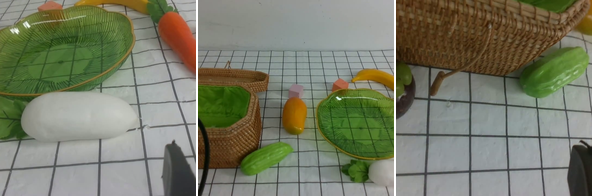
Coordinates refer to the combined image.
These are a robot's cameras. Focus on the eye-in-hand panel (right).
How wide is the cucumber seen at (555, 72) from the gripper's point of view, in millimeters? ~46 mm
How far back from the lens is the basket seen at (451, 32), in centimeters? ~21.3 cm
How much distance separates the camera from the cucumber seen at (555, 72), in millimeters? ~317 mm
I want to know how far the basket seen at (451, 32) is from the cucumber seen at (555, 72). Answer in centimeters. ~15.8 cm
